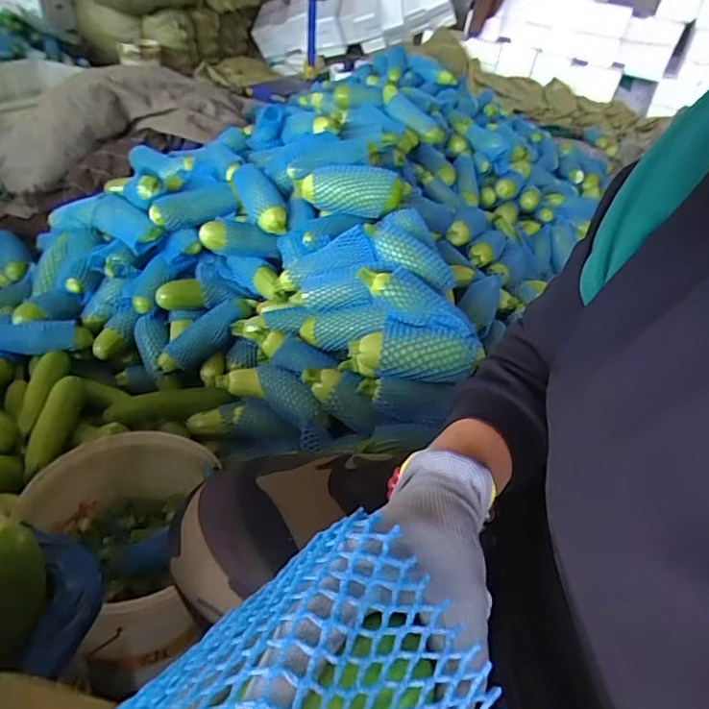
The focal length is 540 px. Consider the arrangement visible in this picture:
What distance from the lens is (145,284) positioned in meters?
1.126

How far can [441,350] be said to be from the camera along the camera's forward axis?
2.651 ft

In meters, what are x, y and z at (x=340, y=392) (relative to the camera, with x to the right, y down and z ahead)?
(-0.022, 0.061, 0.862)

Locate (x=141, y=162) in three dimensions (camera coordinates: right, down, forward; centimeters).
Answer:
(-58.9, -53.0, 148.6)

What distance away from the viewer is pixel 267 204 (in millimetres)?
1083

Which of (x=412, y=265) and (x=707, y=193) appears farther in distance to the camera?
(x=412, y=265)

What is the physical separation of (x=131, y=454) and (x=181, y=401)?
23.1cm

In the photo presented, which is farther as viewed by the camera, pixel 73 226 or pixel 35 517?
pixel 73 226

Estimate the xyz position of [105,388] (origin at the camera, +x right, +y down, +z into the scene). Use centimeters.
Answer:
(-47.3, 6.5, 101.8)

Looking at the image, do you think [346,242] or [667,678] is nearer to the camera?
[667,678]

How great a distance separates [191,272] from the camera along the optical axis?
3.747 feet

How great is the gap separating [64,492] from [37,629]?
1.074ft

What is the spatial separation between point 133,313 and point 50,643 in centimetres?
78.0

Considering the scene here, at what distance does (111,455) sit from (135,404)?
218 mm

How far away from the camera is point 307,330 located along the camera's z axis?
0.964 meters

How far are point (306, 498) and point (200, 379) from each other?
28.43 inches

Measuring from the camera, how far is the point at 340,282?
0.918m

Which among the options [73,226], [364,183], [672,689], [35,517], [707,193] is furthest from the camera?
[73,226]

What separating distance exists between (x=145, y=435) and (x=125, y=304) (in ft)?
1.497

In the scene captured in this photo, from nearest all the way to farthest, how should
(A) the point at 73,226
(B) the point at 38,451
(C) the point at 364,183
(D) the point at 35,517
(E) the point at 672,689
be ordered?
(E) the point at 672,689 → (D) the point at 35,517 → (B) the point at 38,451 → (C) the point at 364,183 → (A) the point at 73,226

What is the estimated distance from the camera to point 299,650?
0.644 feet

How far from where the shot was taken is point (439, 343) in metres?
0.810

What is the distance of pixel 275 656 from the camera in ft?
0.637
